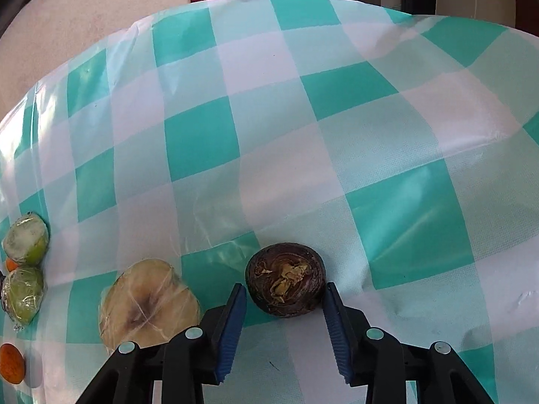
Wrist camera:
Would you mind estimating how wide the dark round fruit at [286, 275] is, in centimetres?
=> 4.0 centimetres.
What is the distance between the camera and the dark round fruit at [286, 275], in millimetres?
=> 106 millimetres.
